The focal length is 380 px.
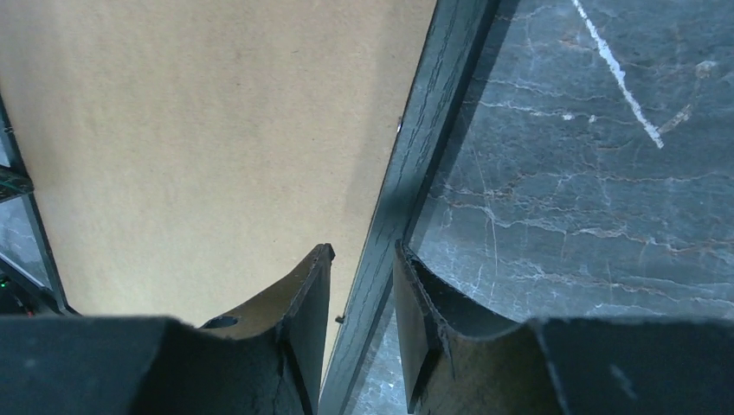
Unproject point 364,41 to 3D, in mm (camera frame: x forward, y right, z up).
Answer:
(140, 0, 63)

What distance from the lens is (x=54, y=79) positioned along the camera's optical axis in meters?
0.248

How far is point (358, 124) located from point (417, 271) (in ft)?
0.238

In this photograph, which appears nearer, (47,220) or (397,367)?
(397,367)

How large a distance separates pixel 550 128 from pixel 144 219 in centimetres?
25.9

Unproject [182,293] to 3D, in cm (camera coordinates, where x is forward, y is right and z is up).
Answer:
(27.9, -13.7, -6.3)

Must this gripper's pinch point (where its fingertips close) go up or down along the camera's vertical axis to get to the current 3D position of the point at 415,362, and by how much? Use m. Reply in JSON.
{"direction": "down", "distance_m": 0.018}

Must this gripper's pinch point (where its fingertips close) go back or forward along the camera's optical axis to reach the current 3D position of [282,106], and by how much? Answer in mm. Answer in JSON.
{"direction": "forward", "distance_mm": 19}

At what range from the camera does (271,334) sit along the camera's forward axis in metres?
0.062

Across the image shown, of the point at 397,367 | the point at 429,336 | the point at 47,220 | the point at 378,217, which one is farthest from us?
the point at 47,220

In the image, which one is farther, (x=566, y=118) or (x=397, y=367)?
(x=397, y=367)

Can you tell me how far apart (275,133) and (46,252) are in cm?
35.0

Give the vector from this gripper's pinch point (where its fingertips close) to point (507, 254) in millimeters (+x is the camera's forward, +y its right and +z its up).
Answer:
(3, 60, -2)

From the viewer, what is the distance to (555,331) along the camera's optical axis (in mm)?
33

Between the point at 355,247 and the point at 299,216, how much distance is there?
33mm

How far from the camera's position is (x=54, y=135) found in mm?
277

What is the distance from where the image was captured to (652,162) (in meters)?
0.116

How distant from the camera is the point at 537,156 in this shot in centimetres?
13.2

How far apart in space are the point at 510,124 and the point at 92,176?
0.289m

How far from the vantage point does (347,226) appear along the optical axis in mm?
178

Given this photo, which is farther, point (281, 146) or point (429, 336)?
point (281, 146)

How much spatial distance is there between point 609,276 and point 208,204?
20.3cm

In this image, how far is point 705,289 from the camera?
12.4 centimetres

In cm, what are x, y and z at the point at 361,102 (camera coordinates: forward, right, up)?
(15.0, -0.2, 4.3)

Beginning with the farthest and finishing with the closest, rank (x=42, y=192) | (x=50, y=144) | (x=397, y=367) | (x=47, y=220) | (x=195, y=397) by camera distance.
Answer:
(x=47, y=220) > (x=42, y=192) > (x=50, y=144) > (x=397, y=367) > (x=195, y=397)

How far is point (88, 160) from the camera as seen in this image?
267mm

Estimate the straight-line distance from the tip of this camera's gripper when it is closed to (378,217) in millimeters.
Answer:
23
